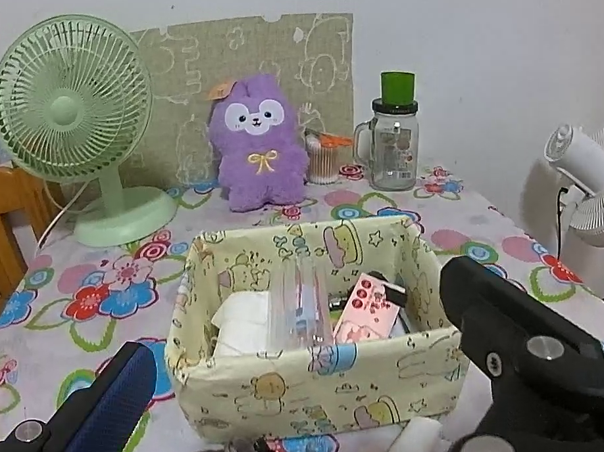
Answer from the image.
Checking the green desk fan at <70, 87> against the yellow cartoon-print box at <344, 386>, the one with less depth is the yellow cartoon-print box.
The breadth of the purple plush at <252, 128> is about twelve centimetres.
